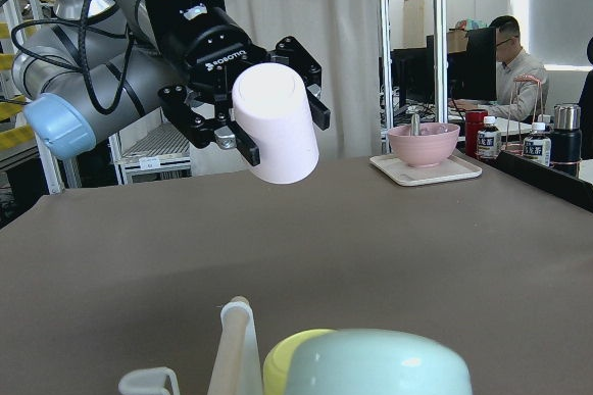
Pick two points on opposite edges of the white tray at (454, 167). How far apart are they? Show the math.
Physical size ≈ 25.6 cm
Edges: (380, 169), (481, 171)
Apparent size = √((481 − 380)² + (171 − 169)²) = 101 px
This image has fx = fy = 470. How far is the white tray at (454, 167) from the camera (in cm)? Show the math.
Distance from the camera = focal length × physical size ÷ apparent size = 470 × 25.6 ÷ 101 = 119.1 cm
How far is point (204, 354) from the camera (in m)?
0.55
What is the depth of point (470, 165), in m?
1.21
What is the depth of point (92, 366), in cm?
54.8
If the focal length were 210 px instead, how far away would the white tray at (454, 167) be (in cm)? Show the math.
Distance from the camera = focal length × physical size ÷ apparent size = 210 × 25.6 ÷ 101 = 53.2 cm
